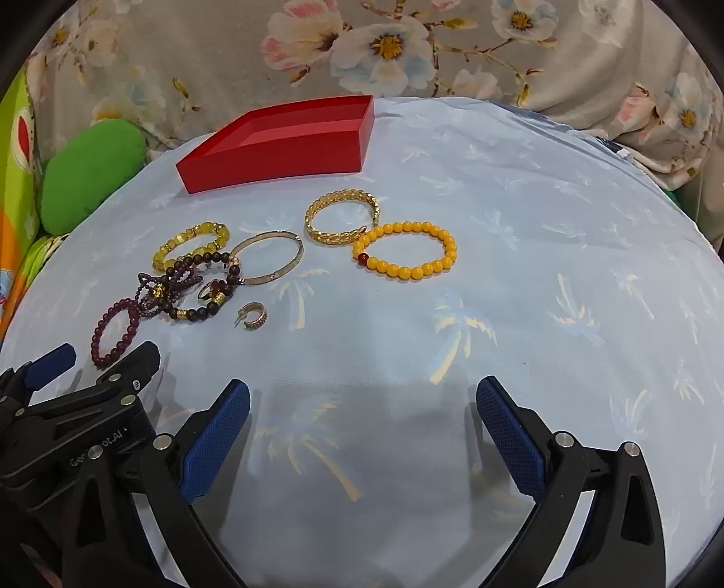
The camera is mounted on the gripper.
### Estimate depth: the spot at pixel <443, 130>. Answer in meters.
0.374 m.

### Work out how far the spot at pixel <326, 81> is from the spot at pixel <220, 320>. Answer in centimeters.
59.0 cm.

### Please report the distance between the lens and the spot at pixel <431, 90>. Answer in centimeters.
49.3 cm.

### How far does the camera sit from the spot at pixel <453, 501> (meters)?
0.090 m.

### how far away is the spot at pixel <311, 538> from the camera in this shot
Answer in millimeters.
82 mm.

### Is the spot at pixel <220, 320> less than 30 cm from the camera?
Yes.

